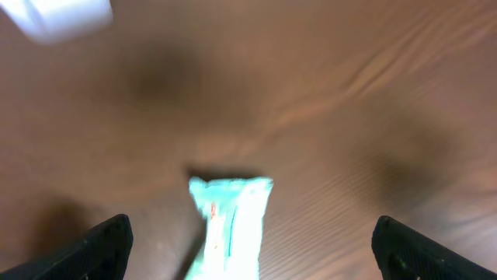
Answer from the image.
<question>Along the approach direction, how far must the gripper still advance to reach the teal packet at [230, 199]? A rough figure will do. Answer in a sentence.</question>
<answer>The fingertips would draw level with the teal packet at [230, 199] after a forward move of 5 in.</answer>
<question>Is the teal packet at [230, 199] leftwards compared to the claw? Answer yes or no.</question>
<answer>yes</answer>
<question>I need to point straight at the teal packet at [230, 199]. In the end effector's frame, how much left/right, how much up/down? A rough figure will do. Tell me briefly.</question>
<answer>Move 1 in left and 3 in down.</answer>
